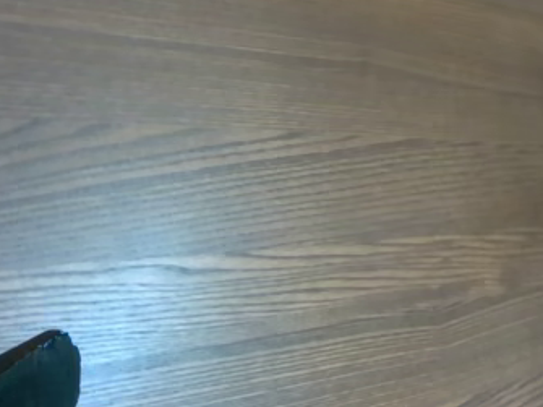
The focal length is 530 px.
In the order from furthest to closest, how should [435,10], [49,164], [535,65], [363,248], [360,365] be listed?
[535,65]
[435,10]
[363,248]
[360,365]
[49,164]

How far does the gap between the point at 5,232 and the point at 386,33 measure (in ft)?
1.596

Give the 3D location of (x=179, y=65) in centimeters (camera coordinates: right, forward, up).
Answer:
(-8.6, 50.7, 13.1)

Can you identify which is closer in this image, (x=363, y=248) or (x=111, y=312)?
(x=111, y=312)

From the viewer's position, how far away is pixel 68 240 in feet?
1.346

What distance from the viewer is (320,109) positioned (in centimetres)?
56.1

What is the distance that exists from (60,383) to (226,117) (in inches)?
16.77

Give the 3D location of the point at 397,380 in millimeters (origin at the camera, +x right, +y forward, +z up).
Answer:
(117, 482, -162)

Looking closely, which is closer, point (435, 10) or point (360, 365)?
point (360, 365)

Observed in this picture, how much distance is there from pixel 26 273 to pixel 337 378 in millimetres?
259

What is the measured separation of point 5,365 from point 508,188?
662mm

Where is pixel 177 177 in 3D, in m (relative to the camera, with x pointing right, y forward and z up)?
(-0.079, 0.464, 0.023)

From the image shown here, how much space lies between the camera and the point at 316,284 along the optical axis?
0.483m

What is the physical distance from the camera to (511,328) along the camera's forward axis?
0.563 meters

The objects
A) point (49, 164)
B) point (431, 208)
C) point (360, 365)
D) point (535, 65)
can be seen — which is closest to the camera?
point (49, 164)

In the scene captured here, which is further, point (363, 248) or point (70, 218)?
point (363, 248)

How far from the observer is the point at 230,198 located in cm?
47.9

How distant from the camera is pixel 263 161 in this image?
1.665 feet

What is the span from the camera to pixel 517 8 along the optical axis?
0.828m

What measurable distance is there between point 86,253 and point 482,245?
42.0 cm

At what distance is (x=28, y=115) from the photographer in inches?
16.98

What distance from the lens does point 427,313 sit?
0.523 m

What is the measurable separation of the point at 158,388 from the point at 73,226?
0.444ft
